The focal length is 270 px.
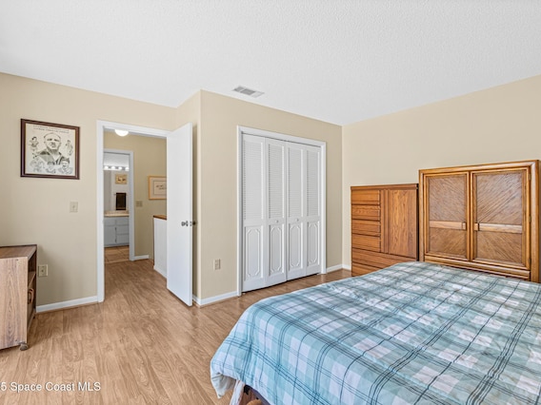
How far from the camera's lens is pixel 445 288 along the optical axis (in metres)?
1.79

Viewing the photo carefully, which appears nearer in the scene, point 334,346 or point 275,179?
point 334,346

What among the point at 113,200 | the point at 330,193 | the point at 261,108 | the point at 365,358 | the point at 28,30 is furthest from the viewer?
the point at 113,200

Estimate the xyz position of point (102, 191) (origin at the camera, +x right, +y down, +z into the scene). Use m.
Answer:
(-1.94, -0.13, 3.21)

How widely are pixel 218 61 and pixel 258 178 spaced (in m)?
1.52

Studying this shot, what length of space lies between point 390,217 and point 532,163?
4.74 feet

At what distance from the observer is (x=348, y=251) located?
459 cm

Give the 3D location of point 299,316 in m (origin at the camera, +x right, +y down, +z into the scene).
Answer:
(0.14, 0.56, 1.33)

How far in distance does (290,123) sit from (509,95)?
251 centimetres

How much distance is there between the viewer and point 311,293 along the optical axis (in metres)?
1.65

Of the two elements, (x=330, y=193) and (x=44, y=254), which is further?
(x=330, y=193)

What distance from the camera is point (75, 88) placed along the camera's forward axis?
3033 mm

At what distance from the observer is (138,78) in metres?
2.80

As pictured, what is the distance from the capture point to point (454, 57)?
235 centimetres

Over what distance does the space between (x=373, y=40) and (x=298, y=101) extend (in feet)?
4.68

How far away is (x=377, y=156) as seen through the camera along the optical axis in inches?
162

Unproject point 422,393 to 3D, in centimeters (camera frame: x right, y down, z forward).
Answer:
(47, 58, 83)

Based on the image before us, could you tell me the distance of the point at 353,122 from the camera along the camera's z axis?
14.5 feet

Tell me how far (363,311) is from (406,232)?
2.19 m

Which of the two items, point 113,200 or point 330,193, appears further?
point 113,200

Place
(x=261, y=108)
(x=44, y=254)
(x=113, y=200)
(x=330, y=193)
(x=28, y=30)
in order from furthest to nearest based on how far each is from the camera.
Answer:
1. (x=113, y=200)
2. (x=330, y=193)
3. (x=261, y=108)
4. (x=44, y=254)
5. (x=28, y=30)

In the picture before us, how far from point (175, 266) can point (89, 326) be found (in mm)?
1016

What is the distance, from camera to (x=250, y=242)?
3.54 metres
